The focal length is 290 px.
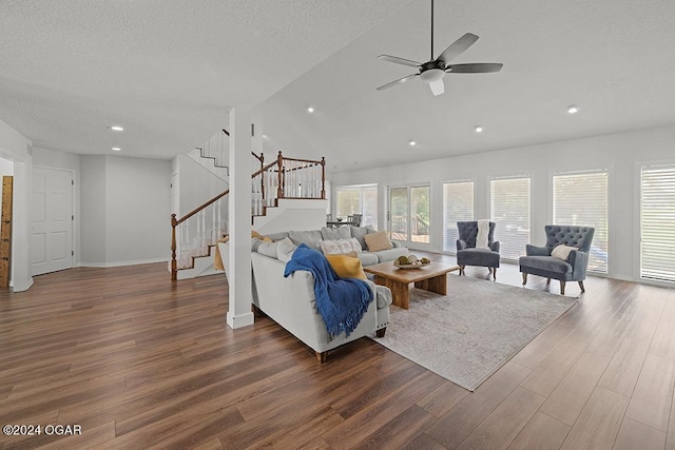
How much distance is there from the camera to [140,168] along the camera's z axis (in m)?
6.96

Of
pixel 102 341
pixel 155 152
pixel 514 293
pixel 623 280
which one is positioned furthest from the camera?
pixel 155 152

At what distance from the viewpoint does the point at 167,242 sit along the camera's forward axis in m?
7.32

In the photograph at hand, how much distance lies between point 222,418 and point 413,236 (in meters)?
7.94

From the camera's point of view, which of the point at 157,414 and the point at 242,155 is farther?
the point at 242,155

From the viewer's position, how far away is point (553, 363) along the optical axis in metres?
2.50

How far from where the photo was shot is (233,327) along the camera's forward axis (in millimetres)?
3264

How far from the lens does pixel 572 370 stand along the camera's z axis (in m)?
2.38

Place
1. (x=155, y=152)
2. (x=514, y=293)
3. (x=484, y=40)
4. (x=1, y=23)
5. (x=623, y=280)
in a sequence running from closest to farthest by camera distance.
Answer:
(x=1, y=23) → (x=484, y=40) → (x=514, y=293) → (x=623, y=280) → (x=155, y=152)

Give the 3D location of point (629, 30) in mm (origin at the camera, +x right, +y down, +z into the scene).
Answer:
(3208, -2147, 3154)

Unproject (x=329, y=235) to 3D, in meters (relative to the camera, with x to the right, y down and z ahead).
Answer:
(-0.15, 0.21, 5.61)

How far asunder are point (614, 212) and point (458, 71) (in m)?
4.87

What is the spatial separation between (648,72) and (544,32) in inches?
66.4

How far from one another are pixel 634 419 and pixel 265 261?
318 centimetres

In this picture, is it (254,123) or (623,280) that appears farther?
(254,123)

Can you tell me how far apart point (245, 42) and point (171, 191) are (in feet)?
20.7

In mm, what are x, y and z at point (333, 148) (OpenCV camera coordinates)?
(-110, -2295, 8547)

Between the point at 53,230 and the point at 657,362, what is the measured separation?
9430mm

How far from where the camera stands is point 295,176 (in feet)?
21.9

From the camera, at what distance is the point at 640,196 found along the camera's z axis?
5051 millimetres

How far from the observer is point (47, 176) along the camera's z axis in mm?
5895

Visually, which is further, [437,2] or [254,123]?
[254,123]

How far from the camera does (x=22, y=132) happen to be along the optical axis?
449cm
